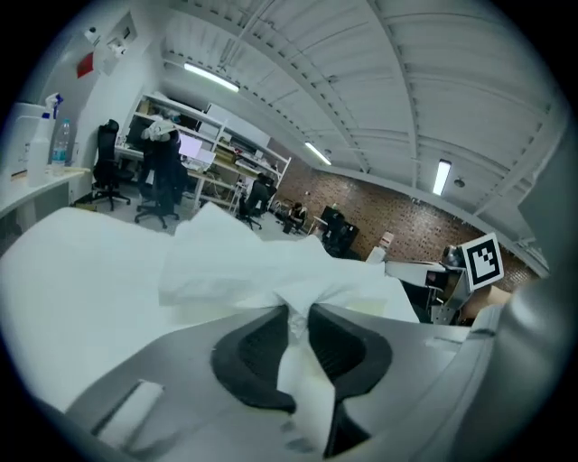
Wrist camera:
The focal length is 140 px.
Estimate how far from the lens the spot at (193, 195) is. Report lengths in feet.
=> 7.5
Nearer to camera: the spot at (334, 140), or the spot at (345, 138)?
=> spot at (345, 138)
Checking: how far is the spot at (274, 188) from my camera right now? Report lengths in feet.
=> 8.9
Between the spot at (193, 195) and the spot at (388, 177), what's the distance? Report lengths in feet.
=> 16.5
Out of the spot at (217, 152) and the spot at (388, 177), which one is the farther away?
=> spot at (388, 177)
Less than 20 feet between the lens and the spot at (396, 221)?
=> Yes.
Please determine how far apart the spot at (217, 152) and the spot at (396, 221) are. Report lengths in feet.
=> 15.2
